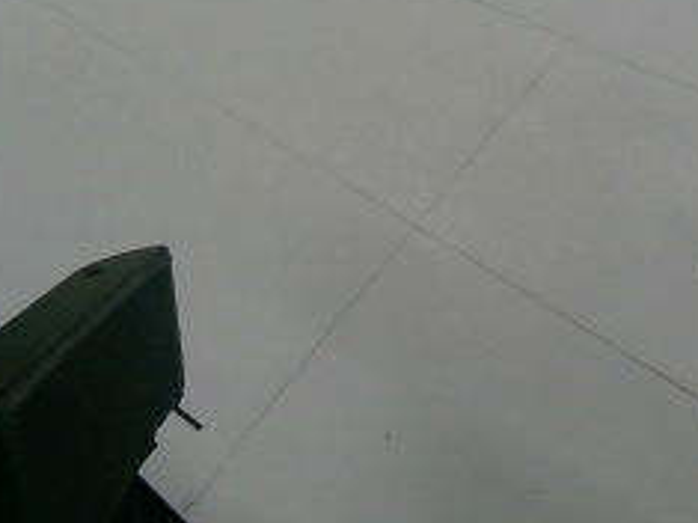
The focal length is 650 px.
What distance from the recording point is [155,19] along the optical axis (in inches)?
11.24

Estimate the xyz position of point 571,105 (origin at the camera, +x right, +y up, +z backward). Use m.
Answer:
(0.077, 0.054, -0.213)

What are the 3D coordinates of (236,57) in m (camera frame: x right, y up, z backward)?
(-0.045, 0.082, -0.263)

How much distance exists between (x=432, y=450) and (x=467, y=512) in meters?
0.019

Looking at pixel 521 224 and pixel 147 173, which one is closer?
pixel 521 224

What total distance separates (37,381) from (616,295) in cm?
15.9

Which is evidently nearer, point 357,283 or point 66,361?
point 66,361

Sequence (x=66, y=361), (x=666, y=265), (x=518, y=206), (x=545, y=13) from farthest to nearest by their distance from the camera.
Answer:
1. (x=545, y=13)
2. (x=518, y=206)
3. (x=666, y=265)
4. (x=66, y=361)

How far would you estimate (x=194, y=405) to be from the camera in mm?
202

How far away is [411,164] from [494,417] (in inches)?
3.53

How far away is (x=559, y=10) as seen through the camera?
232mm

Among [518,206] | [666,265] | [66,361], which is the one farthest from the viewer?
[518,206]

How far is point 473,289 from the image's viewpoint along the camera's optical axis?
0.638ft

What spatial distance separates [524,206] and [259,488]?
11.5cm

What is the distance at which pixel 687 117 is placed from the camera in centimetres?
20.0

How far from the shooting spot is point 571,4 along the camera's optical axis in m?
0.232

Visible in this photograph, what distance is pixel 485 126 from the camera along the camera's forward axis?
0.718 feet

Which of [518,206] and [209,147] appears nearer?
[518,206]

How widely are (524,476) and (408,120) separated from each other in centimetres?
12.5

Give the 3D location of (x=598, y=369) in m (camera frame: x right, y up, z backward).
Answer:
(0.070, -0.030, -0.174)

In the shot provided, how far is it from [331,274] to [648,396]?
0.101 meters

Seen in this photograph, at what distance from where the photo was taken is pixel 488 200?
0.206 meters

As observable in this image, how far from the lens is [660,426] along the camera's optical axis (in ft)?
0.537
